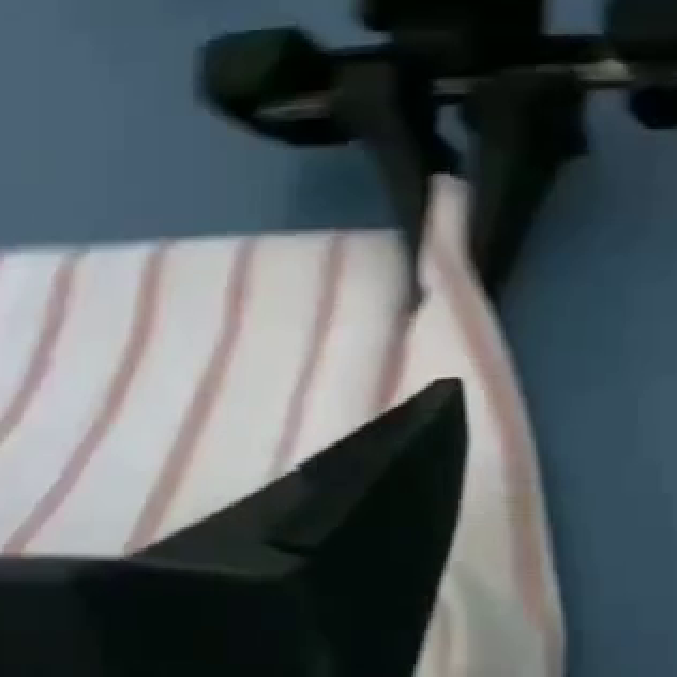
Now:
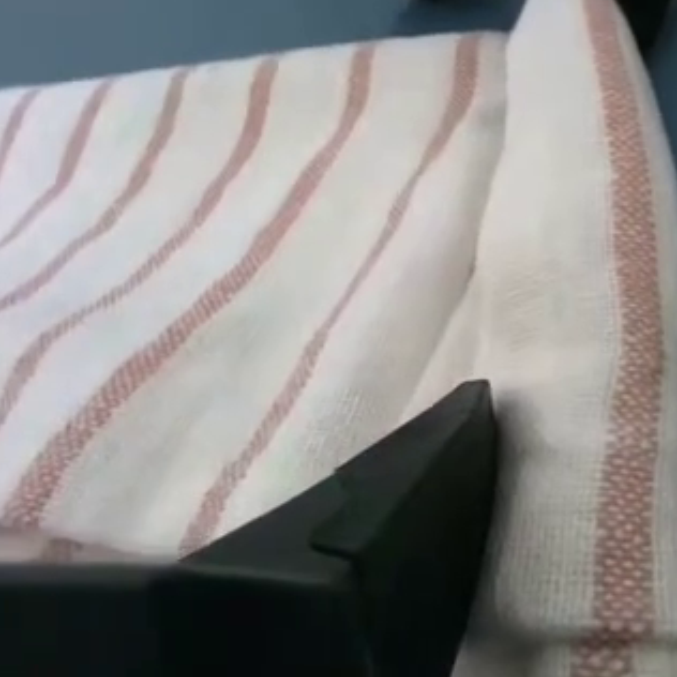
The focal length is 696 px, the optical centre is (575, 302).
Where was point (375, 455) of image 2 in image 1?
on the gripper
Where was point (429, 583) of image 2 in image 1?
on the gripper
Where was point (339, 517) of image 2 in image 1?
on the gripper
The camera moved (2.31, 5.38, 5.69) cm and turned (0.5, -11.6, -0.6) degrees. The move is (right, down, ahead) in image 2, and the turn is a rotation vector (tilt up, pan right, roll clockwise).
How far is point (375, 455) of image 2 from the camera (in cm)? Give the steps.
Match in image 1: it moves with the camera, so can't triangulate
Depth by eye ≈ 7.9 cm
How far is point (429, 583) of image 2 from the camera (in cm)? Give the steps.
Match in image 1: it moves with the camera, so can't triangulate
Depth by eye ≈ 7.8 cm
